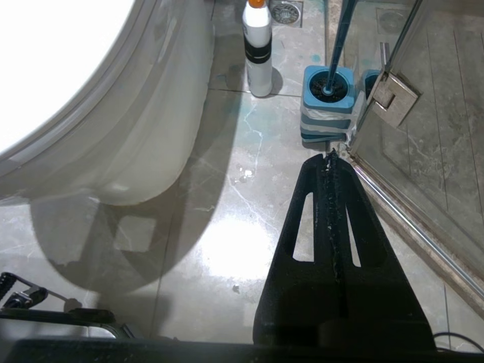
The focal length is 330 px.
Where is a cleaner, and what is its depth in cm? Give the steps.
Position in the image: (258, 34)
Opposite edges: (245, 48), (271, 48)
Size in pixels = 271 - 245 = 26 px
Physical size: about 5.3 cm
Depth = focal length * physical size / size in pixels = 330 * 5.3 / 26 = 67.3 cm
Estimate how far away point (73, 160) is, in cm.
35.7
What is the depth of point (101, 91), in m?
0.343
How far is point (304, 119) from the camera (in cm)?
67.9
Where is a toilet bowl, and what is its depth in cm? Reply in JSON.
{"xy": [89, 67], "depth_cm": 32.0}
